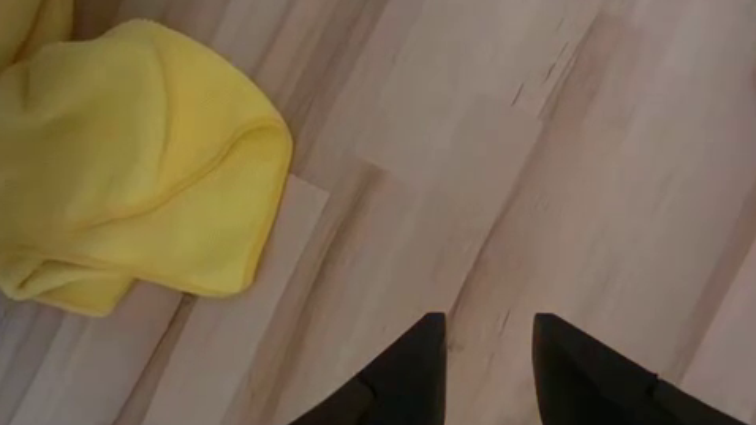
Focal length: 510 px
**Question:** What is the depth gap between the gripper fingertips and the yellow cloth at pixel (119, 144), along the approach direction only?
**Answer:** 17.9 centimetres along the approach axis.

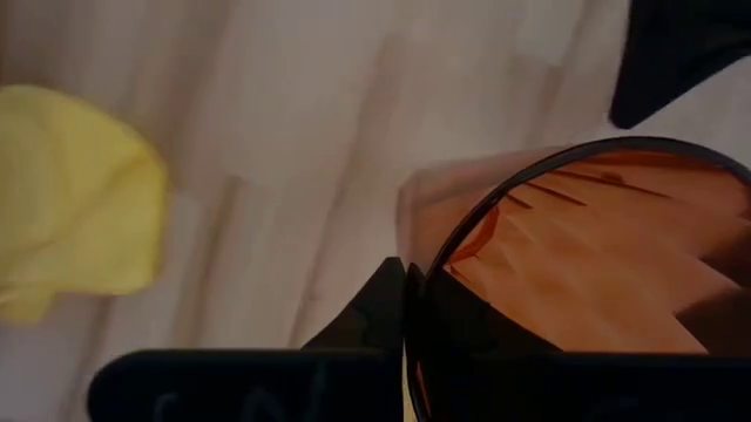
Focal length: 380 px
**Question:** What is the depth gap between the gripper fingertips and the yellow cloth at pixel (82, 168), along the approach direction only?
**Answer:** 15.4 centimetres along the approach axis.

